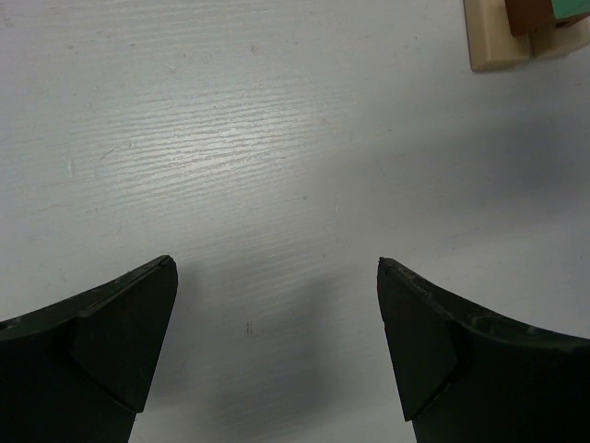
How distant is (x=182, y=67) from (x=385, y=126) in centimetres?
11.8

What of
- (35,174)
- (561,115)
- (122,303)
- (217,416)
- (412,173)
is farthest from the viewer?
(561,115)

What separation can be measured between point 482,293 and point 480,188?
0.067 meters

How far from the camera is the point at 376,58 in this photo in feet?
0.690

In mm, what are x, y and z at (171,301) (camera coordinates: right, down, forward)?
(-46, 31, 144)

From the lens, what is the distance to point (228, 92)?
193mm

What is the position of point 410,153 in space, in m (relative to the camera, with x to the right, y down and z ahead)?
(0.073, -0.043, 0.216)

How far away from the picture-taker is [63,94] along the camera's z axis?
0.579 feet

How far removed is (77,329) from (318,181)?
5.81 inches

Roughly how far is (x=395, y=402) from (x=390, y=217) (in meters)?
0.113

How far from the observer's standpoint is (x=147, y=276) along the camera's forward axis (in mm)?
120

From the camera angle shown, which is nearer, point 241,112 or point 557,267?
point 241,112

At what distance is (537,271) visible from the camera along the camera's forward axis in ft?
0.779

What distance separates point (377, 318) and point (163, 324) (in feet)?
0.422

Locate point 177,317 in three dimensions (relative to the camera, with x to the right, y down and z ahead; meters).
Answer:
(-0.058, 0.049, 0.190)

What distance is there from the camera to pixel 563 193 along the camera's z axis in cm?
24.0

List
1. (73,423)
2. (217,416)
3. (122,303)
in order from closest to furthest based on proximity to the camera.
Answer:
(73,423), (122,303), (217,416)

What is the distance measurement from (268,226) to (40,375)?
13.9 cm

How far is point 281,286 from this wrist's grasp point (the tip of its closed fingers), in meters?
0.055

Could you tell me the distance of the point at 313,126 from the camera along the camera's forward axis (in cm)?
20.3

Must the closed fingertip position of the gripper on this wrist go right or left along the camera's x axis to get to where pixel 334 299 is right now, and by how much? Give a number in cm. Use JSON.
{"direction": "right", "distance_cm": 3.2}

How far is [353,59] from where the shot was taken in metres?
0.207

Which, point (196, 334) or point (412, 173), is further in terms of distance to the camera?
point (412, 173)

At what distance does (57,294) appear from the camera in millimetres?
178

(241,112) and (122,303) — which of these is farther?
(241,112)

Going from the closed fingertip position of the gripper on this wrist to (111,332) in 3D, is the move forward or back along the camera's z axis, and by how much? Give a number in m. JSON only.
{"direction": "back", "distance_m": 0.054}

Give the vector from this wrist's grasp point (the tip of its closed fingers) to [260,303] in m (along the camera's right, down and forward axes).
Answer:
(-0.010, 0.026, 0.050)
